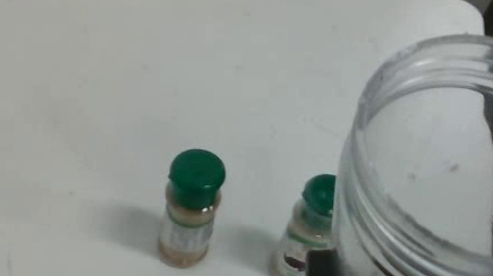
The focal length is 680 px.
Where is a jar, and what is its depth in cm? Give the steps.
Position in the image: (198, 169)
Edges: (166, 203), (214, 213)
Span in pixels = sqrt((214 - 166)^2 + (213 - 203)^2) = 49 px
Actual span: about 3.3 cm
Depth = focal length * actual span / span in pixels = 680 * 3.3 / 49 = 45.8 cm
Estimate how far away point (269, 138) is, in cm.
61.9
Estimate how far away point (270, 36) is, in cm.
69.7
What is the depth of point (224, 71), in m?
0.653
